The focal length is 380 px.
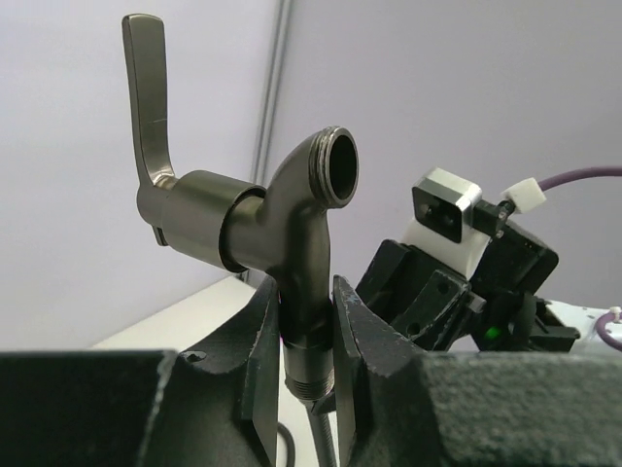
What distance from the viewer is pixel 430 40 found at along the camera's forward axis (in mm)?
698

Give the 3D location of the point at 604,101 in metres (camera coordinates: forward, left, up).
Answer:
(0.585, -0.451, 0.214)

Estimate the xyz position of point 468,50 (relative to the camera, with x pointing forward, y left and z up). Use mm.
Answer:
(669, -276, 335)

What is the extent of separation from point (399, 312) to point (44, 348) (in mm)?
671

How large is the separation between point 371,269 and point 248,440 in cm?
21.0

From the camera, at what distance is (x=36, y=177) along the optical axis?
541 millimetres

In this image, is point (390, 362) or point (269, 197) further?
point (269, 197)

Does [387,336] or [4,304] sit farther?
[4,304]

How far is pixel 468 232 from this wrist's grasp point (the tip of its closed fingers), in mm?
151

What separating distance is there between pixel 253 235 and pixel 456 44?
2.369 ft

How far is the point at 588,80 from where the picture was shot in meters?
0.589

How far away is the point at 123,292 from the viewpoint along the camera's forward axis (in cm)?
76.2

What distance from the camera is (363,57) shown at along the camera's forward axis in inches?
30.42

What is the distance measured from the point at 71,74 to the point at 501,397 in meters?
0.657

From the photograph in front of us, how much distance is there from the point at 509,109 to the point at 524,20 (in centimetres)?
13.7

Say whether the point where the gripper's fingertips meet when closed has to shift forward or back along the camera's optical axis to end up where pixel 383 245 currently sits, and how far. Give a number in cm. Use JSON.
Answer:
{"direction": "forward", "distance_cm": 12.9}

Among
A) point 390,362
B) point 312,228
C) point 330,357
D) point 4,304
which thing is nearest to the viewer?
point 390,362

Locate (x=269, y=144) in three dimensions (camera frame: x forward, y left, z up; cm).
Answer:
(94.7, 10.8, 23.5)

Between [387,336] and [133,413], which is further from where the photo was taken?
[387,336]

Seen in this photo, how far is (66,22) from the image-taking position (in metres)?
0.501

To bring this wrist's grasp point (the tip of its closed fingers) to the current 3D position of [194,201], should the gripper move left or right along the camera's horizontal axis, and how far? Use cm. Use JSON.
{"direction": "left", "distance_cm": 3.4}

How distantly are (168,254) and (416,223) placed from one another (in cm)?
67.3

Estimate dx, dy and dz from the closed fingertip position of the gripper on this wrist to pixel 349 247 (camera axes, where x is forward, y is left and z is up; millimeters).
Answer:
(763, -88, -2)

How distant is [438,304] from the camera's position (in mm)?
244

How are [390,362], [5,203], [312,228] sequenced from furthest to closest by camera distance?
[5,203] → [312,228] → [390,362]

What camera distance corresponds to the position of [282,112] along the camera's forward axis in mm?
907

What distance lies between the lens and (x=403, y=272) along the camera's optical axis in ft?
0.904
